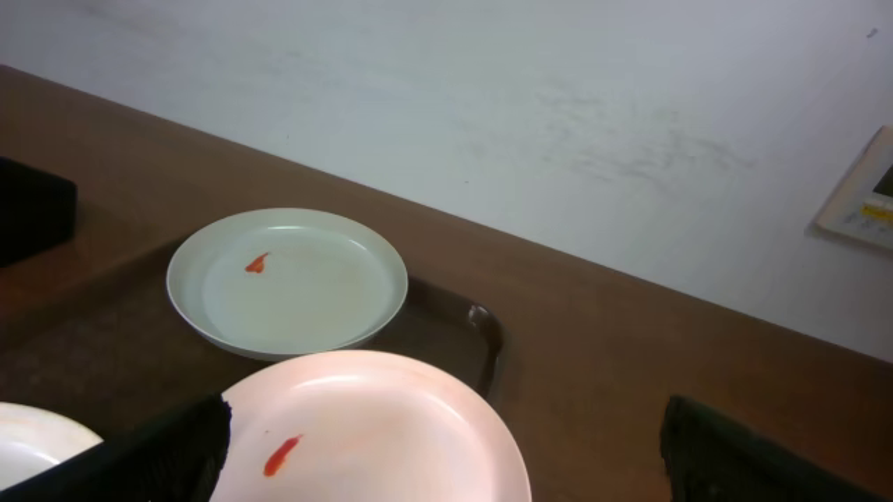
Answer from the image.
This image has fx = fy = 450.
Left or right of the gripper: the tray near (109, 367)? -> left
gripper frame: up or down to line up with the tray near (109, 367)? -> down
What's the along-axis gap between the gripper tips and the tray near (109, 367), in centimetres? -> 15.6
